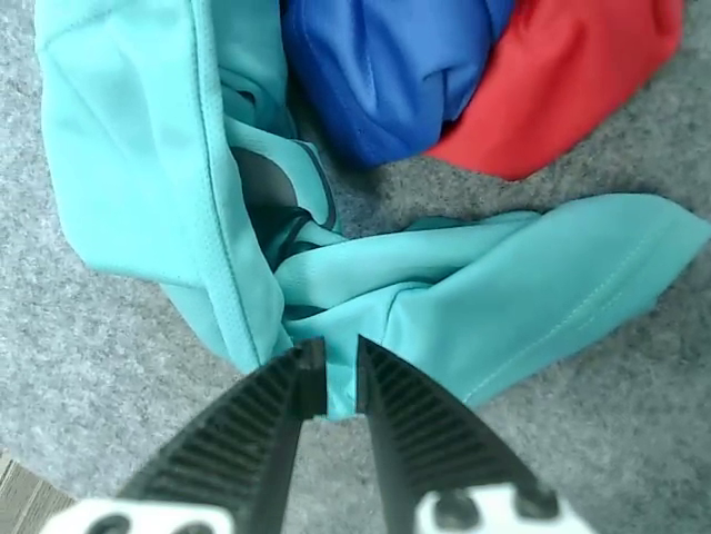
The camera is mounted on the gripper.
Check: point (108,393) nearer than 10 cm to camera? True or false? False.
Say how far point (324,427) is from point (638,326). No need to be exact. Somewhere around 13 cm.
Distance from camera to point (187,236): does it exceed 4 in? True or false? True.
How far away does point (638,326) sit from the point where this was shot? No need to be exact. Depth: 19 cm.
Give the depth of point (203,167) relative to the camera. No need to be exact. Maybe 13 cm.
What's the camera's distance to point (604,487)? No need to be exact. Roughly 20 cm from the viewpoint.
